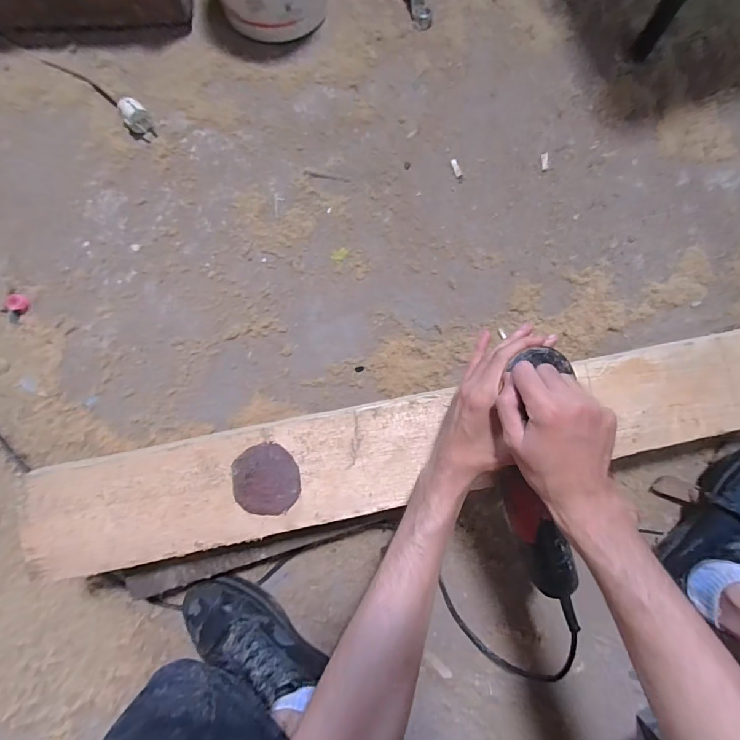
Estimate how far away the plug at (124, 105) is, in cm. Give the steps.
Opposite edges: (45, 59), (145, 141)
True size: about 19.8 cm
Size in the image = sqrt((145 - 45)^2 + (141 - 59)^2) = 129 px
Focal length: about 430 px
Depth = focal length * true size / size in the image = 430 * 19.8 / 129 = 66.0 cm
